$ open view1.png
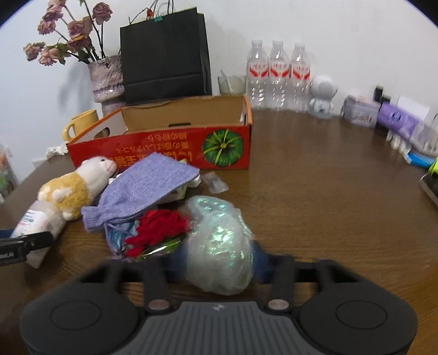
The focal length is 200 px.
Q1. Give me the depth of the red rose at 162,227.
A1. 16.4 centimetres

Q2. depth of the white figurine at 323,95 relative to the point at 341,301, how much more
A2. 44.3 centimetres

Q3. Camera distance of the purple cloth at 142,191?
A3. 21.3 centimetres

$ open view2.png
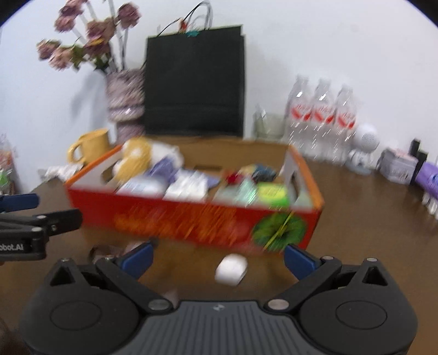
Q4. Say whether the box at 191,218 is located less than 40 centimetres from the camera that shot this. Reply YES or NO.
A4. YES

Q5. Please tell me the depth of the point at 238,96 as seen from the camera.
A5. 41.0 centimetres

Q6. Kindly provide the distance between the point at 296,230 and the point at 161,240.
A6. 16.1 centimetres

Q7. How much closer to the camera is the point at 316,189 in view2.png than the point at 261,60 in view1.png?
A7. 26.0 centimetres

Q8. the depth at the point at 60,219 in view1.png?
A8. 21.3 centimetres

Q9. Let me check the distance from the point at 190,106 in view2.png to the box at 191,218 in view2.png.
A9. 34.1 centimetres

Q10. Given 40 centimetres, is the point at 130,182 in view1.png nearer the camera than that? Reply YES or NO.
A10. YES

